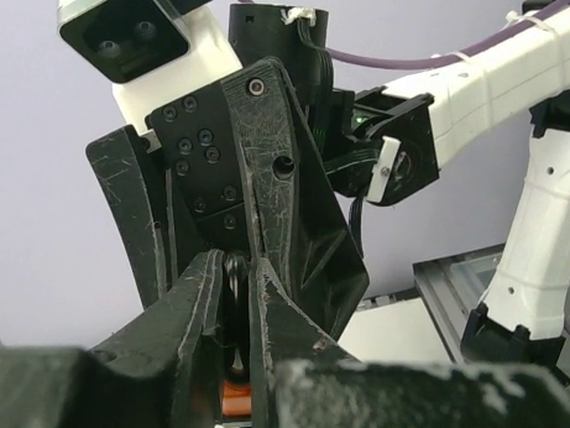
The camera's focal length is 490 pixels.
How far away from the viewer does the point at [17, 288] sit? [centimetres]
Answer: 81.0
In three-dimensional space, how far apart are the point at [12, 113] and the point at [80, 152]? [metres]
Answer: 0.104
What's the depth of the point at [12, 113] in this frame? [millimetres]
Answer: 650
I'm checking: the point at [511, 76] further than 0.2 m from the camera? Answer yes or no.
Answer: yes
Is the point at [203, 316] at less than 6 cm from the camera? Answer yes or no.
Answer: no
